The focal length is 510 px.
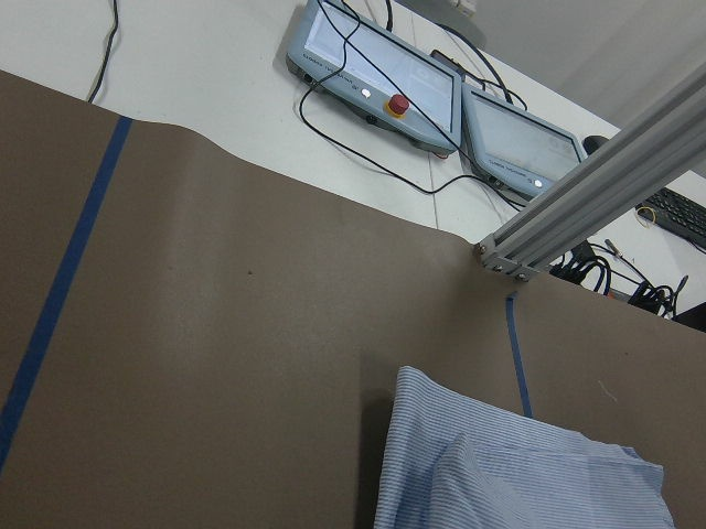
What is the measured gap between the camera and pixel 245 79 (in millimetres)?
684

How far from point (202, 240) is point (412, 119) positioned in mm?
479

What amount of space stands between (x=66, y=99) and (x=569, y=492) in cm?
52.4

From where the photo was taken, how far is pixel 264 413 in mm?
350

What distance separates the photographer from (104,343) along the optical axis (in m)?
0.321

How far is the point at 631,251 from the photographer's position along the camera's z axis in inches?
38.83

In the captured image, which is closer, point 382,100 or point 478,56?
point 382,100

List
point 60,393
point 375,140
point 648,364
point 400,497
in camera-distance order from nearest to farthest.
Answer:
1. point 60,393
2. point 400,497
3. point 648,364
4. point 375,140

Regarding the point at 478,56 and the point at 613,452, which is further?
the point at 478,56

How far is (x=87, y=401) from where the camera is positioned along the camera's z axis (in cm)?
30.0

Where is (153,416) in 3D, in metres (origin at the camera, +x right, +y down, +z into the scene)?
(-0.122, 0.091, 0.314)

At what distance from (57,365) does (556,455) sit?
1.316ft

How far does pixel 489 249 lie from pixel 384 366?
19.5cm

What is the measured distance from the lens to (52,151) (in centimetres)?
37.1

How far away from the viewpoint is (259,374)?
363mm

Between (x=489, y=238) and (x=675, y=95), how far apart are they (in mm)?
209

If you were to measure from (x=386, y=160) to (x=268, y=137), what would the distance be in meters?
0.184

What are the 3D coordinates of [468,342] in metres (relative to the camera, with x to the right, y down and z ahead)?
(0.108, 0.071, 0.484)

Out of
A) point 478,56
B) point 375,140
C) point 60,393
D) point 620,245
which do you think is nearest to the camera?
point 60,393

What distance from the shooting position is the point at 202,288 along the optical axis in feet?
1.231

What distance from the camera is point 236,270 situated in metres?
0.398

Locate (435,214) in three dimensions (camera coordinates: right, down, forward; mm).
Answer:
(118, -76, 738)

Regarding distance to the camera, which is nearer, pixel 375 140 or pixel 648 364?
pixel 648 364
